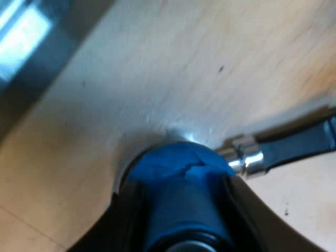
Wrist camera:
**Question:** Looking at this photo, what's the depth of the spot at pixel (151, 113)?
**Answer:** 20.3cm

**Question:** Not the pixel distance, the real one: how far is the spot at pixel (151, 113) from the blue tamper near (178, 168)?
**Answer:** 8.8cm

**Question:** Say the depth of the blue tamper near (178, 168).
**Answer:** 12.1cm

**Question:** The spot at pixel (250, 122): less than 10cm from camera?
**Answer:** no

